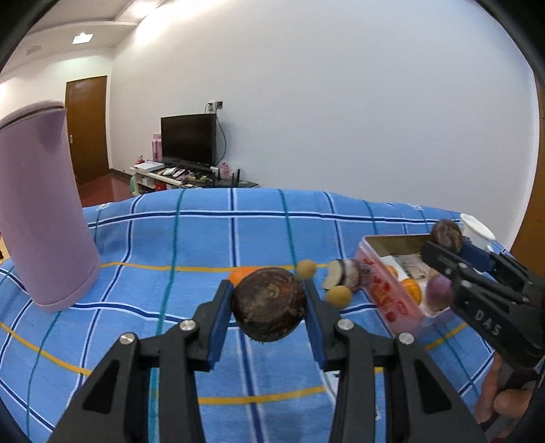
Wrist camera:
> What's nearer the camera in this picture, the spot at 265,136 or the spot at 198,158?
the spot at 265,136
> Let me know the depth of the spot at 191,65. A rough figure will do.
approximately 5 feet
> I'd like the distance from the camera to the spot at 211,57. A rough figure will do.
approximately 4 feet
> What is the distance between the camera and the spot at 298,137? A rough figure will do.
approximately 4 feet
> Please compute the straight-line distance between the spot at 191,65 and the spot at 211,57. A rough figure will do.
approximately 1 foot
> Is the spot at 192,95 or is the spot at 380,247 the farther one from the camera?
the spot at 192,95
